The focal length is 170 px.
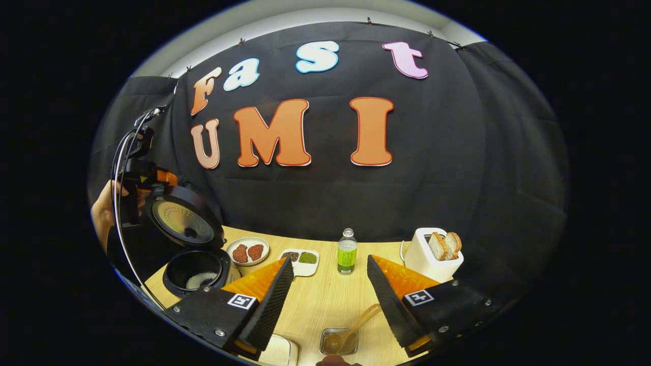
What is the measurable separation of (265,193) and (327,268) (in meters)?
0.478

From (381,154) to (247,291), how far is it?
2.081ft

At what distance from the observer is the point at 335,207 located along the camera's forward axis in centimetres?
71.2

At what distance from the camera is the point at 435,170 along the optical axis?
58.7 centimetres

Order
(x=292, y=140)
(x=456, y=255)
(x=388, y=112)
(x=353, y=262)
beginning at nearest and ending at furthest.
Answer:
(x=456, y=255), (x=353, y=262), (x=388, y=112), (x=292, y=140)

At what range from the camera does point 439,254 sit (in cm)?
33.3

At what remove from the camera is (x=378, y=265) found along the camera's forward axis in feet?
0.404

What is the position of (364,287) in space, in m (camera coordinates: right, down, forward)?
(0.124, 0.376, 0.430)

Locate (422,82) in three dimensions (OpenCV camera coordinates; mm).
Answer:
(423, -520, 477)

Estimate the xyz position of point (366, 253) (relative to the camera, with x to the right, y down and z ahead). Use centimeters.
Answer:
(16.6, 31.6, 61.0)

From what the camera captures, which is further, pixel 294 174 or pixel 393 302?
pixel 294 174

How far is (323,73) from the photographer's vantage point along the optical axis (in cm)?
52.9

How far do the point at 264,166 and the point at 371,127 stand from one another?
0.500 metres

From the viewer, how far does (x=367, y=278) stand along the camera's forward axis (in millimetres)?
471

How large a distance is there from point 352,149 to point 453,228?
712 millimetres

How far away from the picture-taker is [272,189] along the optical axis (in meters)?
0.738

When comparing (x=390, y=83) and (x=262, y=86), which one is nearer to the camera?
(x=390, y=83)

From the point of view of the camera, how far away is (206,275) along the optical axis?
0.322 m

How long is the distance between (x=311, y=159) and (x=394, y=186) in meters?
0.370

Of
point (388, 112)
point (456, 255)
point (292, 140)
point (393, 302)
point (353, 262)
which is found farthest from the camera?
point (292, 140)

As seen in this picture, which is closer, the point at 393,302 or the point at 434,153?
the point at 393,302

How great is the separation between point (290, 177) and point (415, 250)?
1.962ft

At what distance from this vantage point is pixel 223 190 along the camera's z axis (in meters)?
0.804
